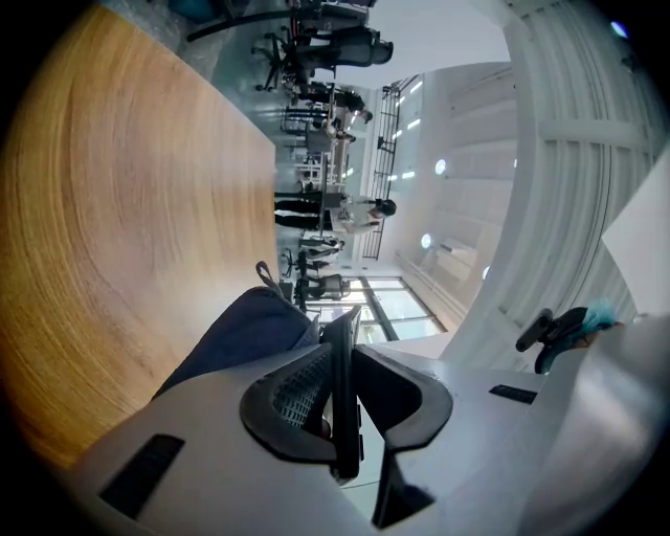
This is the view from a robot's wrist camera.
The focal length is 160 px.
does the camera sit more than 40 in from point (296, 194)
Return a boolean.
True
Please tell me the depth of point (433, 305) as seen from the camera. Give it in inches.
194.4 in
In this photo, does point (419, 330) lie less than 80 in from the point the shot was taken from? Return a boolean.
False
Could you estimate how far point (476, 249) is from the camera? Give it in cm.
402.8 cm
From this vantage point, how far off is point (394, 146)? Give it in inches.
214.1 in
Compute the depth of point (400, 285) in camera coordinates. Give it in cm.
634.7 cm
